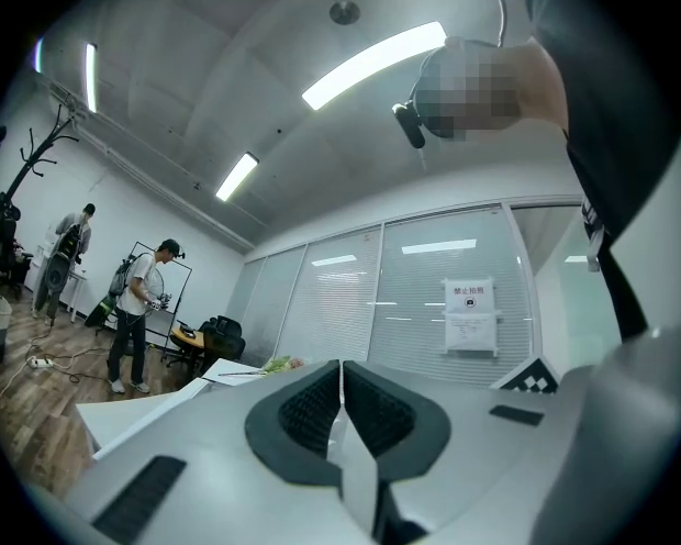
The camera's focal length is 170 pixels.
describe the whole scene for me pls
A fisheye view from behind dark gripper jaws looks out over an indoor room with a wood-look floor and glass partitions with blinds. Two people stand on the left near a coat rack and office chairs, and another person with a blurred face leans in at the upper right. Sheets of paper are posted on the glass, and there's a white table with something green on it beyond the gripper.

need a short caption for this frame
Wrist-level fisheye view of a workroom

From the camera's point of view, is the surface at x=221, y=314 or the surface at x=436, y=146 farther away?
surface at x=221, y=314

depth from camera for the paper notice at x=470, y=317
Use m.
0.92

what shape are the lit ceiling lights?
Long, narrow strips

